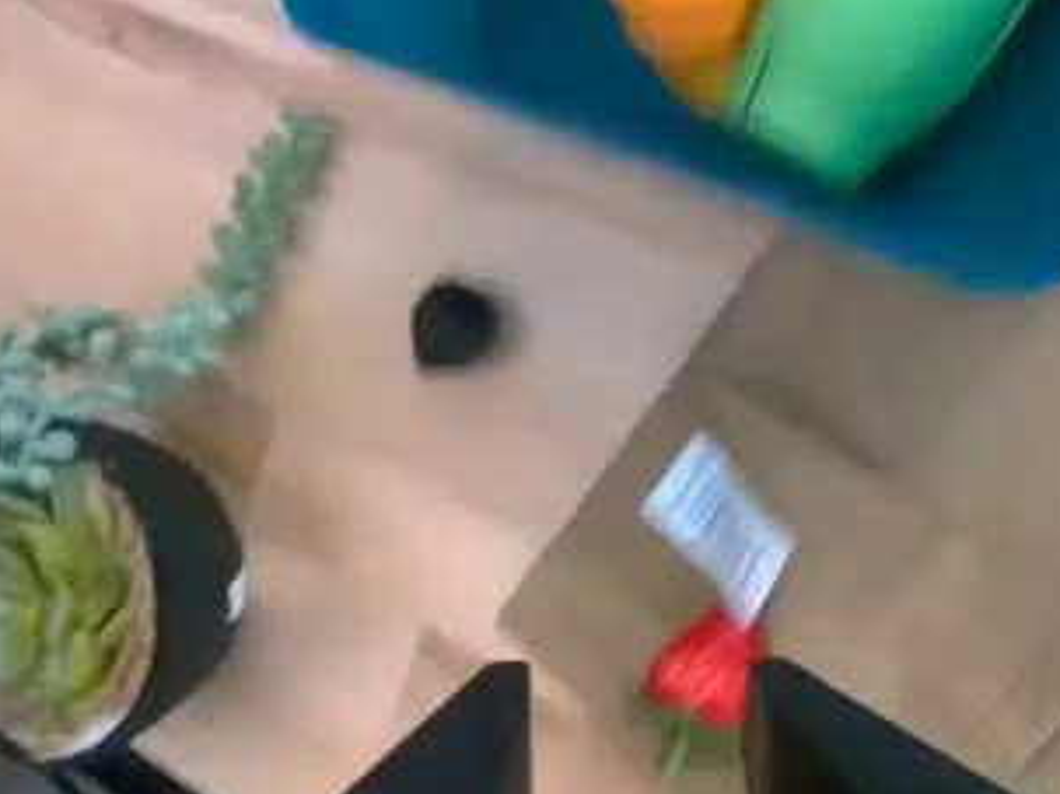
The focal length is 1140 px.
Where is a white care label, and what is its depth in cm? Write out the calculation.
Location: (725, 533)
Opposite edges: (689, 561), (756, 500)
Apparent size = √((756 − 689)² + (561 − 500)²) = 91 px
True size ≈ 2.4 cm
Depth = focal length × true size ÷ apparent size = 1140 × 2.4 ÷ 91 = 30.1 cm
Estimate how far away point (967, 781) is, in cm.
7.9
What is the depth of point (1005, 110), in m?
0.248
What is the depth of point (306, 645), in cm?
35.1
